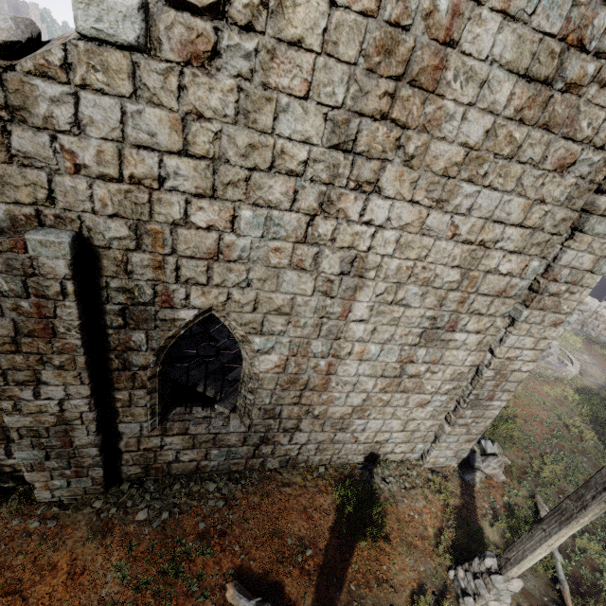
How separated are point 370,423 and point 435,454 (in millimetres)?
2428

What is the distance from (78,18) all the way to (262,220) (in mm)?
2772

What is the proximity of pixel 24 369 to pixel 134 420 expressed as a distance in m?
2.22

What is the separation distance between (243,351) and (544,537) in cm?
615

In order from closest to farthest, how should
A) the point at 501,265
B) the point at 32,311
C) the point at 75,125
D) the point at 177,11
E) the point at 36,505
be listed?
the point at 177,11, the point at 75,125, the point at 32,311, the point at 501,265, the point at 36,505

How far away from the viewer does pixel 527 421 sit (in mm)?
11305

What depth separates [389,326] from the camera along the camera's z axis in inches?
244

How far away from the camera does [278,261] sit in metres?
5.00

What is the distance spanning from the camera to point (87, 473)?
624 centimetres

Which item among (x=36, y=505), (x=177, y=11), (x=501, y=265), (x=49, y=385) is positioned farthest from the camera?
(x=36, y=505)

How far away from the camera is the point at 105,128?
3.60 metres

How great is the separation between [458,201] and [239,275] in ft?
12.6

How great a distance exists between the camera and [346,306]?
5.73m

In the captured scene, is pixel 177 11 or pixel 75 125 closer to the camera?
pixel 177 11

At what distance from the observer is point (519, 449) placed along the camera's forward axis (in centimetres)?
1003

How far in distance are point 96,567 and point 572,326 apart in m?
25.7

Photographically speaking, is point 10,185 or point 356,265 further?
point 356,265

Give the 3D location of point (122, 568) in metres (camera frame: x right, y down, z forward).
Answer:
(-3.39, 4.99, 5.69)

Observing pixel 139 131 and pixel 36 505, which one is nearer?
pixel 139 131

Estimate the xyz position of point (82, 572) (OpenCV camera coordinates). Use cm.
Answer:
(-405, 496, 558)

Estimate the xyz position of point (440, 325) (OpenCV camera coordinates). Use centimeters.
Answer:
(293, 47, 645)

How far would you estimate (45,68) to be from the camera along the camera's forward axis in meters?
3.23

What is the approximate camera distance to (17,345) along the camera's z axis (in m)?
4.46
